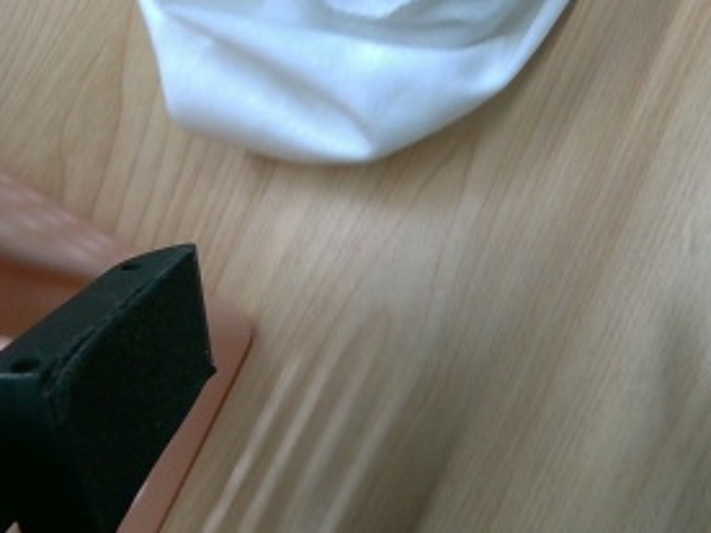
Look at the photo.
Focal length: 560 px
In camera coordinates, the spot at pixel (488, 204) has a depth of 5.3 inches.
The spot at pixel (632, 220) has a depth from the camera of 4.7 inches.
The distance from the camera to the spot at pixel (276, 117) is 5.2 inches.
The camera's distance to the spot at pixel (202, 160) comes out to 6.7 inches.
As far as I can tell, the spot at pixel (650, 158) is 4.8 inches from the camera.
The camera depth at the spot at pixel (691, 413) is 4.3 inches.
